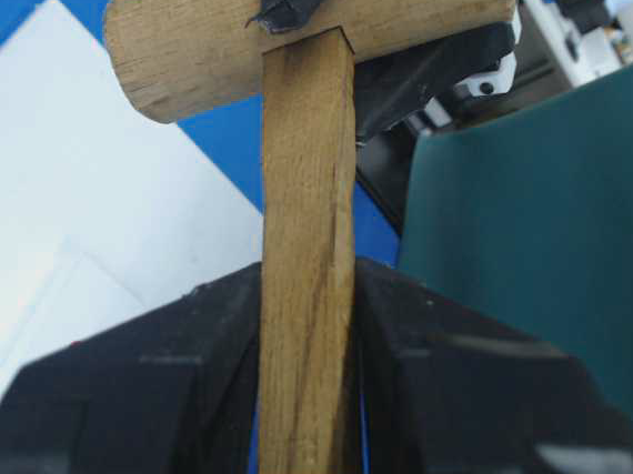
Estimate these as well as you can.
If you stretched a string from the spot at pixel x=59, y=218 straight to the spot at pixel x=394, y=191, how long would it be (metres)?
0.383 m
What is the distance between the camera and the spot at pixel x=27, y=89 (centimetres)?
37.9 cm
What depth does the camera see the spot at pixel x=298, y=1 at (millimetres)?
135 mm
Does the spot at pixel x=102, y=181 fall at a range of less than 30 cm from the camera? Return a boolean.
False
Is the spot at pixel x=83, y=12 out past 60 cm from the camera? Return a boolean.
False
